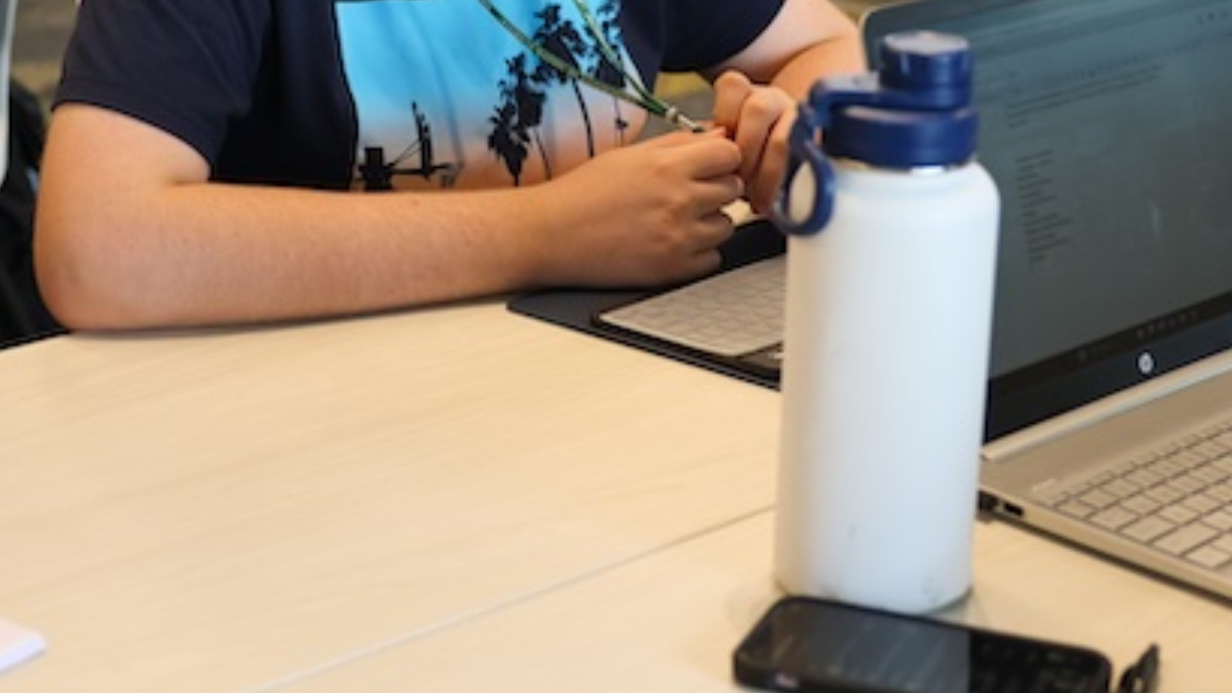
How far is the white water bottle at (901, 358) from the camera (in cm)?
109.7
